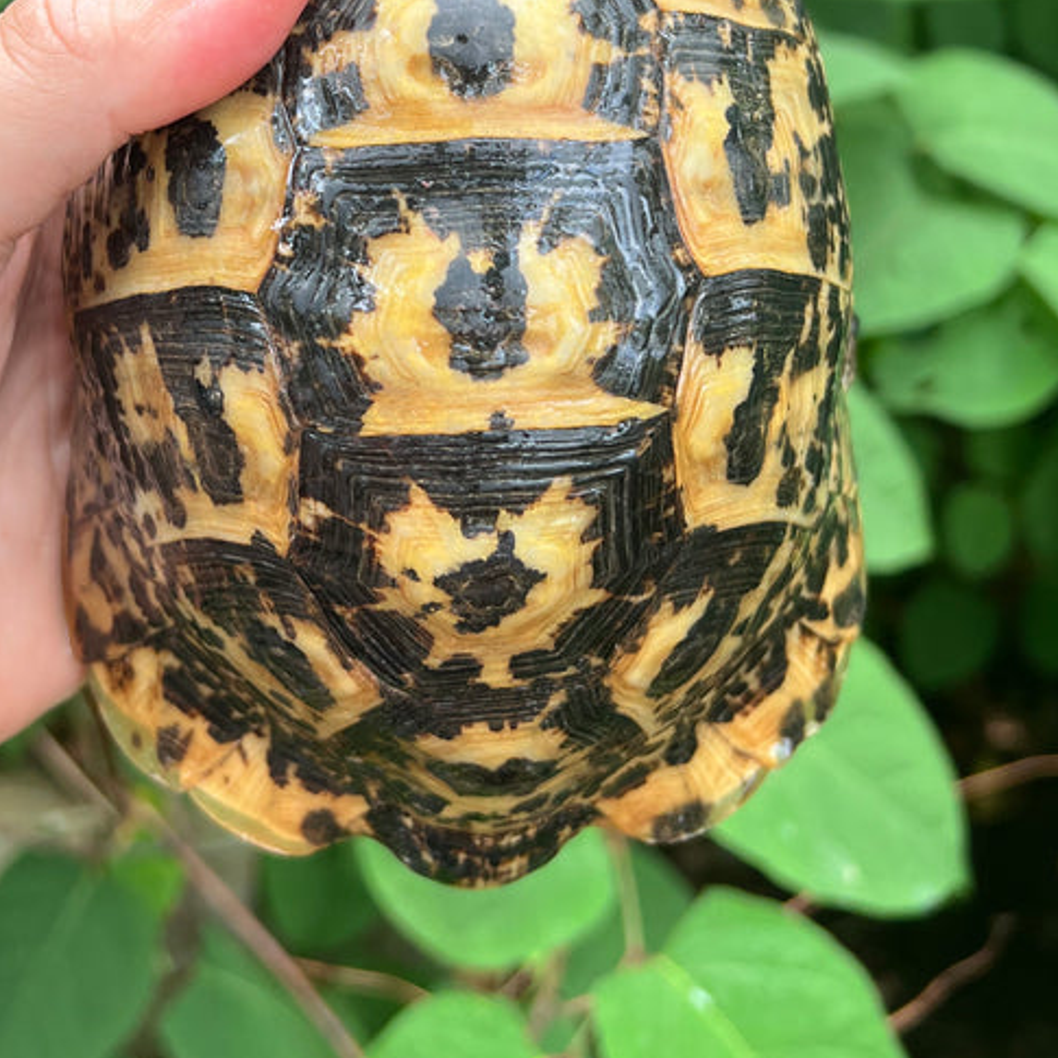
Query: Give me the range from the camera to the twig near (212, 899). I need it in millimetres. Number only.
Result: 406
